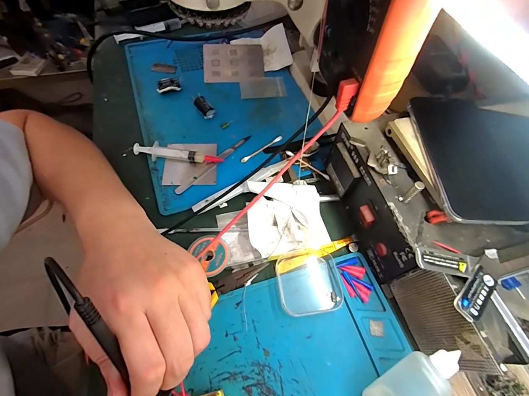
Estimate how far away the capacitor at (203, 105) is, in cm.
40.5
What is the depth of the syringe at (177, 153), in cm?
35.3
